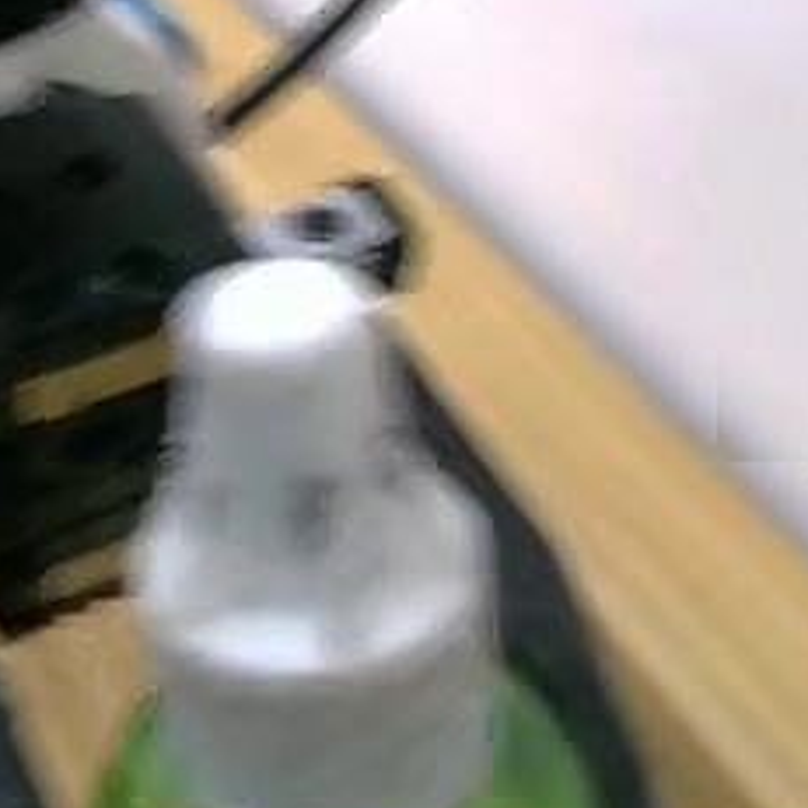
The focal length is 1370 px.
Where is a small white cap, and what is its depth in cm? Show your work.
Pixel: (313, 575)
Edges: (133, 595), (481, 518)
Span in the image = sqrt((481 - 133)^2 + (595 - 518)^2) = 356 px
Real span: about 2.8 cm
Distance = focal length * real span / span in the image = 1370 * 2.8 / 356 = 10.8 cm
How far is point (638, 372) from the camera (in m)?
0.431
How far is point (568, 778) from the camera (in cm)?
12.5
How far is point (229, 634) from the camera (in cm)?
10.3
